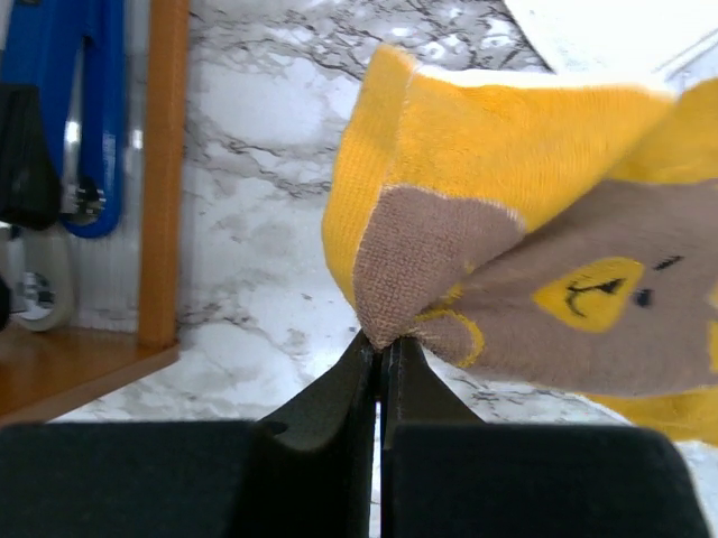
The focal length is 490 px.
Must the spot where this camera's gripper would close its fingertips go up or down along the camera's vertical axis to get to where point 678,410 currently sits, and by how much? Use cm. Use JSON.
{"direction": "down", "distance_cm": 5.2}

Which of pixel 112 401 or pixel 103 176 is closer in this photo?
pixel 103 176

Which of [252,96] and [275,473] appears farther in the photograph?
[252,96]

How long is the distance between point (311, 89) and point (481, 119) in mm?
168

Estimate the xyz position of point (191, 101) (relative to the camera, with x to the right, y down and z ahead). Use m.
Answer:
(-0.097, -0.098, 0.296)

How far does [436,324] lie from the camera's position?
0.130 meters

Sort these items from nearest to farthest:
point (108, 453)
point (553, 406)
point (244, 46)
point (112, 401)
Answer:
point (108, 453), point (553, 406), point (244, 46), point (112, 401)

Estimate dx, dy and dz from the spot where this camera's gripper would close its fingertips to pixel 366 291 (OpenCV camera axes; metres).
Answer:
(-0.006, -0.014, -0.023)

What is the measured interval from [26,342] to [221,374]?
10.4 centimetres

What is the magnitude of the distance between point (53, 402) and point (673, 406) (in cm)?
28.5

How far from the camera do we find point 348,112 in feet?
0.911

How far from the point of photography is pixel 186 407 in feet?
1.023

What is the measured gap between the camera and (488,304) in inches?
5.75

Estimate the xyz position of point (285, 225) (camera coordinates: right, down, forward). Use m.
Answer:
(-0.042, -0.025, 0.290)

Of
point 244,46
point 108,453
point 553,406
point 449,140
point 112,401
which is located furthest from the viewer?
point 112,401

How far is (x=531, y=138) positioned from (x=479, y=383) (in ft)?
0.567

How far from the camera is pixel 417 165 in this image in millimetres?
131

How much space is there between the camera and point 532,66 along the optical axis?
255 mm

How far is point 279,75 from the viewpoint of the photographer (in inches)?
11.19

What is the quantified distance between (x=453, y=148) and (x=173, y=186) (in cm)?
19.5

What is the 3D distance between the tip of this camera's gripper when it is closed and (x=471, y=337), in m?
0.028

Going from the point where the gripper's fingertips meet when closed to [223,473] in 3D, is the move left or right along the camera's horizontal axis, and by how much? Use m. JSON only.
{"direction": "left", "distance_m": 0.017}

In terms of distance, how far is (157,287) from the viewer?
11.21 inches

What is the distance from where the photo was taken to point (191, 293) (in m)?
0.305

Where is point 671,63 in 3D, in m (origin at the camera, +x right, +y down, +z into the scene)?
(0.164, -0.109, 0.240)

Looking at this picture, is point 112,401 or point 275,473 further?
point 112,401

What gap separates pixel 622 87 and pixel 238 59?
21.8 cm
